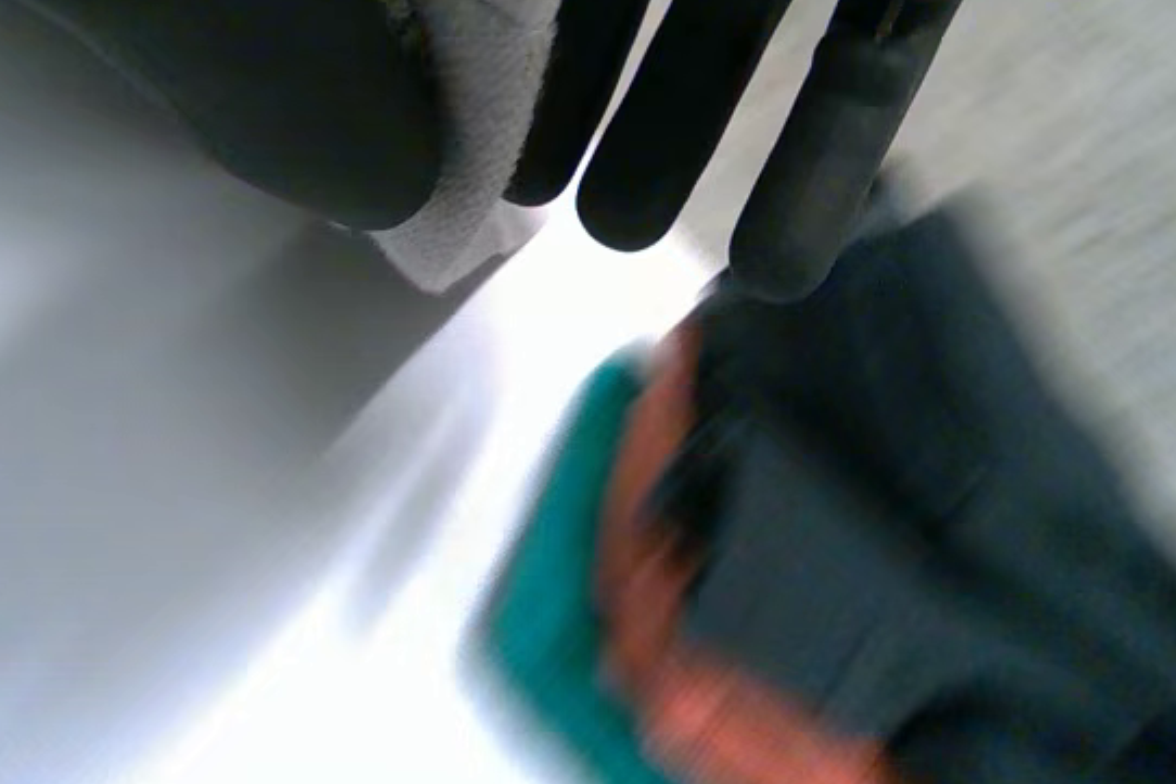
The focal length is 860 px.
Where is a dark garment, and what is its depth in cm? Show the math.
Pixel: (938, 567)
Endpoints: (757, 677), (1103, 451)
Size in pixels = sqrt((1103 - 757)^2 + (677 - 451)^2) = 413 px
Real size: about 8.5 cm
Distance from the camera = focal length * real size / size in pixels = 860 * 8.5 / 413 = 17.7 cm
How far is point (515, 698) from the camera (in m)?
0.24
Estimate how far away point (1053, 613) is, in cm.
17.0
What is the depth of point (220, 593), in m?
0.20
